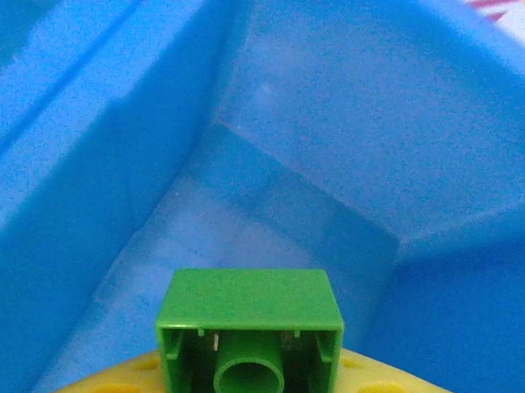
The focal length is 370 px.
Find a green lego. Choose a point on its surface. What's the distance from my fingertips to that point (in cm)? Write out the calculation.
Where the fingertips would meet: pixel (247, 367), depth ≈ 9.3 cm
Green lego: pixel (250, 338), depth ≈ 6.9 cm
Ahead = object depth − fingertip depth = 6.9 − 9.3 = -2.4 cm
Right of the fingertips ≈ 0.0 cm
Down from the fingertips ≈ -1.4 cm
Total distance = √(ahead² + right² + down²) = √((-2.4)² + 0.0² + (-1.4)²) = 2.8 cm
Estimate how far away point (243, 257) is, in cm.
18.4
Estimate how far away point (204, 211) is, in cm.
18.5
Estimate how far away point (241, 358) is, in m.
0.065
